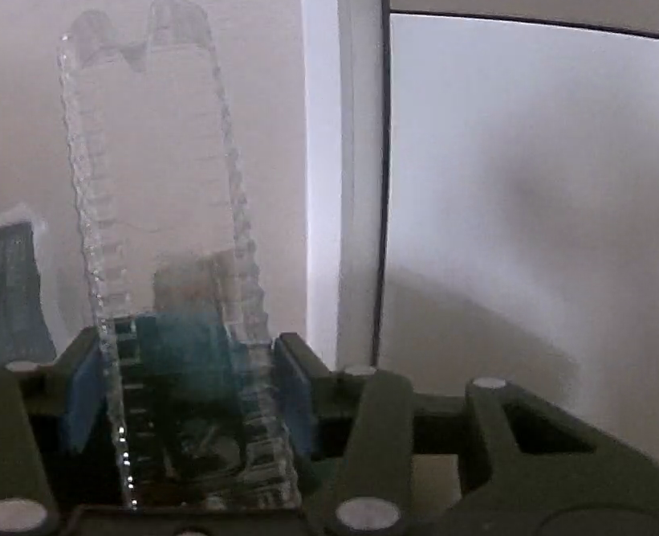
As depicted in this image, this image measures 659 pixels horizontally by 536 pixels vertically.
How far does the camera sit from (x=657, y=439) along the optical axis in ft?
1.396

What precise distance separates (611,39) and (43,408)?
439 millimetres

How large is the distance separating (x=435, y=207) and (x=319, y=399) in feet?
1.696

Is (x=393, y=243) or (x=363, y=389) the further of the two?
(x=393, y=243)

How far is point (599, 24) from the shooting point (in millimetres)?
392

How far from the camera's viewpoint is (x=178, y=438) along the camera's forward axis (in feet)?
0.396

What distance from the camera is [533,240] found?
0.505 metres

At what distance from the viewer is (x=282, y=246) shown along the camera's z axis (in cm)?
68.7

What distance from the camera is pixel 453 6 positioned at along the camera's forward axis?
50.5cm

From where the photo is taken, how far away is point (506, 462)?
7.3 centimetres

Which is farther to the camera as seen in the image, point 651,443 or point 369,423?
point 651,443

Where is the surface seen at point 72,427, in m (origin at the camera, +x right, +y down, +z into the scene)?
(-0.041, 0.027, 0.089)

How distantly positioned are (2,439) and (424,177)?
0.564 m

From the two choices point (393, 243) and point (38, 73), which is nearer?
point (38, 73)

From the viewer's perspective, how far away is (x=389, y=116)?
0.624 meters

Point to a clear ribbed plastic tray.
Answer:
[164, 219]

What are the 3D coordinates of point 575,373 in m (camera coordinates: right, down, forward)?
(0.223, 0.097, 0.493)

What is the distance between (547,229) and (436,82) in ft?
0.587
